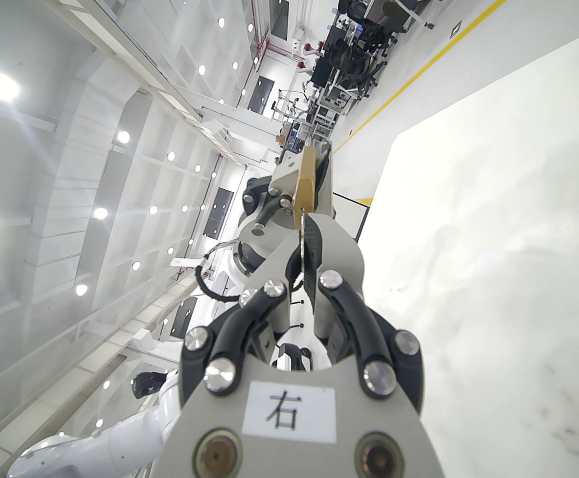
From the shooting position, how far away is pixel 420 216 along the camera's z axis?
0.37 metres

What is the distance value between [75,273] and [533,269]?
214.05 inches

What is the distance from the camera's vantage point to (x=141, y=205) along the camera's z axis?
459.7 centimetres

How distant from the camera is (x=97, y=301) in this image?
415.5cm

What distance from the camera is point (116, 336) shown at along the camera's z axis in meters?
4.63

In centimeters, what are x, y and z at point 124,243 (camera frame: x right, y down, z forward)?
(-378.9, 38.8, 444.4)

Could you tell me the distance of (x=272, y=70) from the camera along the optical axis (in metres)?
6.44

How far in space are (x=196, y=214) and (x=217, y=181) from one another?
122.6 centimetres

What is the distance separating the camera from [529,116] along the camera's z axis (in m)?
0.23

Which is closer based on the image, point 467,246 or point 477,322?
point 477,322

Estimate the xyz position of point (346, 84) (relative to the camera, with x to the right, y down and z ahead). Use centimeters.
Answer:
(96.0, -280.4, 424.4)

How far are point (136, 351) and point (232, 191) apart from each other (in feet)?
15.57

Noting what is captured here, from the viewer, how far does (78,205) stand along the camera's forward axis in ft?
10.56

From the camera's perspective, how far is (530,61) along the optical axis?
0.99m

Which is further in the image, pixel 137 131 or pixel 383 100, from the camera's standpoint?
pixel 137 131

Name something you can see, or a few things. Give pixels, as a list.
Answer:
- key (302, 254)

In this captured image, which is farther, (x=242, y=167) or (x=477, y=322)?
(x=242, y=167)

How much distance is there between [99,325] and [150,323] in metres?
1.15
